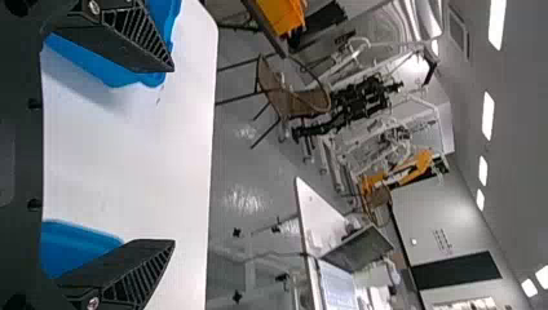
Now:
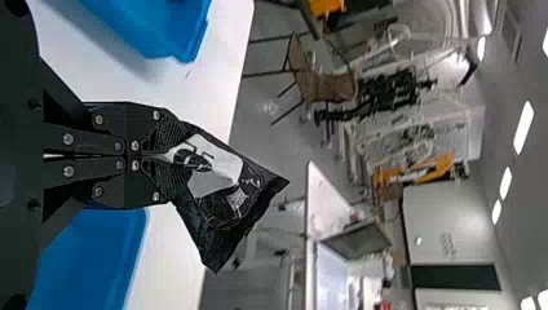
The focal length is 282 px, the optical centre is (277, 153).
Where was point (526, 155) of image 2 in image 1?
[495, 142]
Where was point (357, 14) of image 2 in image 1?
[317, 33]
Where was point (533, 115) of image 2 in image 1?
[493, 105]
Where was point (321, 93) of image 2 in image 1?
[295, 110]
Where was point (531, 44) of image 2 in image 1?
[479, 39]
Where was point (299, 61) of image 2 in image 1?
[269, 81]
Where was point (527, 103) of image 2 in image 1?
[486, 94]
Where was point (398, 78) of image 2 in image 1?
[366, 85]
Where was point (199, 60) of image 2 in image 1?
[168, 81]
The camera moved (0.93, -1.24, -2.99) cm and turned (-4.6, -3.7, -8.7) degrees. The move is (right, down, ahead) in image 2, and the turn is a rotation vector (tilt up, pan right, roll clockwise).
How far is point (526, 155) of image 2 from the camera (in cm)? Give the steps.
In image 1: (495, 142)
Lens distortion: small
With the camera's turn undone = (495, 142) rotated by (4.6, 3.7, 8.7) degrees = (527, 155)
Shift in x = 527 - 526 = 1 px, too small to triangulate
Depth by eye ≈ 452.2 cm
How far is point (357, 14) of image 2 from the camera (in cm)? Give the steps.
In image 1: (317, 33)
Lens distortion: small
With the camera's turn undone = (317, 33) rotated by (4.6, 3.7, 8.7) degrees = (358, 13)
Shift in x = 358 - 357 = 1 px, too small to triangulate
Depth by eye ≈ 472.9 cm
